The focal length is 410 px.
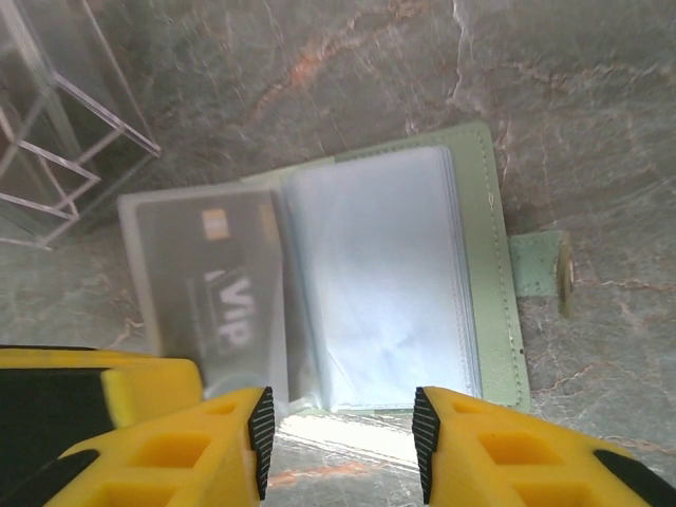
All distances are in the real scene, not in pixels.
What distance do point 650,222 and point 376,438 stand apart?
126 millimetres

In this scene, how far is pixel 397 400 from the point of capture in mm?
158

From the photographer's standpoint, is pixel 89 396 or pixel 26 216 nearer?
pixel 89 396

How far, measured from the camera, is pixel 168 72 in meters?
0.193

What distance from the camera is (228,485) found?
0.062 metres

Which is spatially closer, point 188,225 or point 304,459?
point 188,225

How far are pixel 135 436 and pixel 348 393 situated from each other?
0.105 meters

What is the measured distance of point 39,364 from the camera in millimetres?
109

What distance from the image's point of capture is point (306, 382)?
16.8 cm

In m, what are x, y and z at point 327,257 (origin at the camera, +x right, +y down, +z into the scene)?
(-0.006, 0.003, 0.164)

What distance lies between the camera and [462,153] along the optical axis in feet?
0.491

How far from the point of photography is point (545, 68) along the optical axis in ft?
0.459

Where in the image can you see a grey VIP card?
(217, 290)

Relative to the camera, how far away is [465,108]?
149mm

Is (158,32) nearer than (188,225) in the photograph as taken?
No

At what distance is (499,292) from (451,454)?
93mm

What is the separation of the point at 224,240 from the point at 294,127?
57mm

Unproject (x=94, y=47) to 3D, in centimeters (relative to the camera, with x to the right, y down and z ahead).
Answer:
(-12.5, -10.3, 20.7)
